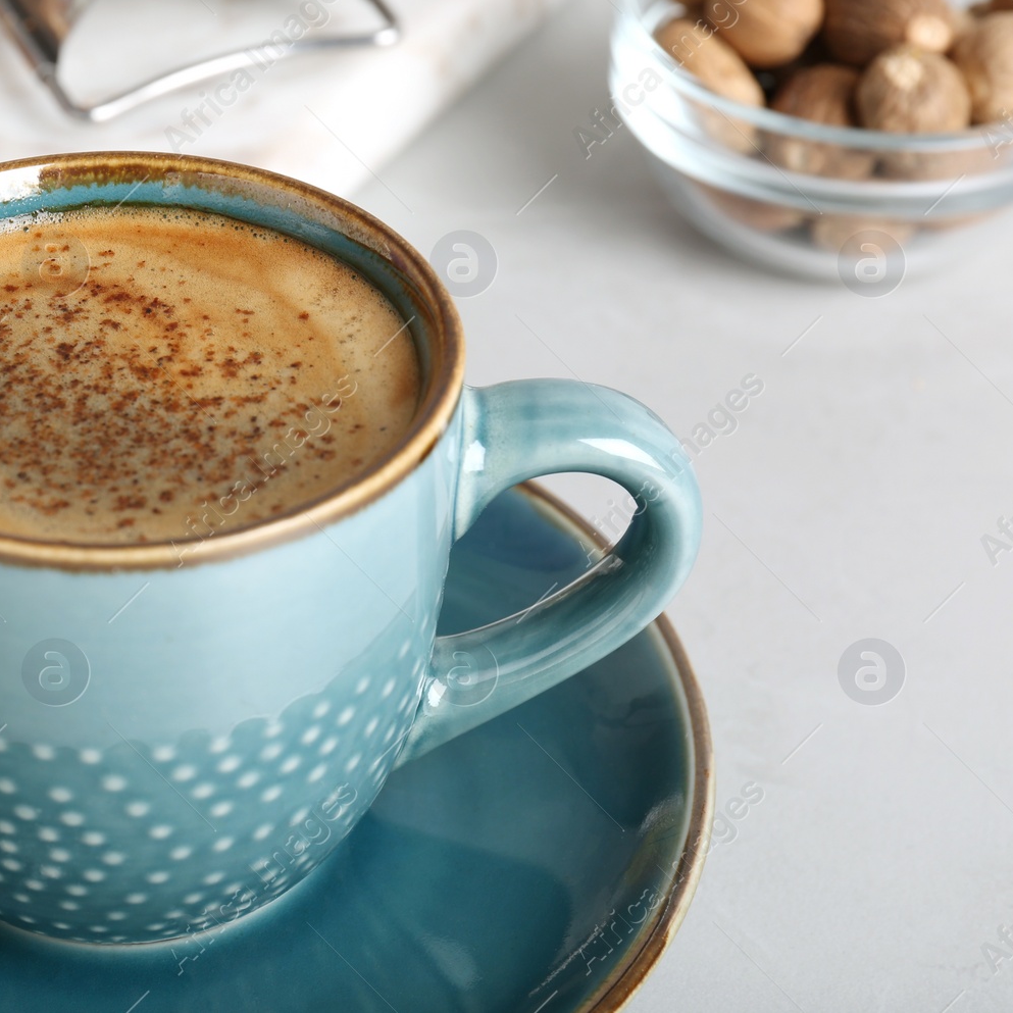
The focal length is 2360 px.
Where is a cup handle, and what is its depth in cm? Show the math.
Location: (600, 591)
Edge pixels: (407, 760), (623, 395)
Size in pixels = √((623 − 407)² + (760 − 395)²) = 424 px
Real size ≈ 5.3 cm
Depth = focal length × real size ÷ size in pixels = 2360 × 5.3 ÷ 424 = 29.5 cm
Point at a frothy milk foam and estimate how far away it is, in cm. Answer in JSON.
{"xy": [115, 376], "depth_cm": 29.5}
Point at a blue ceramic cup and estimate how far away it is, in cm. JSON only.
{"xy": [191, 637], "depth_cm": 26.4}
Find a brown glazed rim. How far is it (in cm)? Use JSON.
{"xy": [146, 553], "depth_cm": 25.6}
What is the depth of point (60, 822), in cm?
28.1
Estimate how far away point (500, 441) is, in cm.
28.9
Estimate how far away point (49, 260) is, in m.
0.311
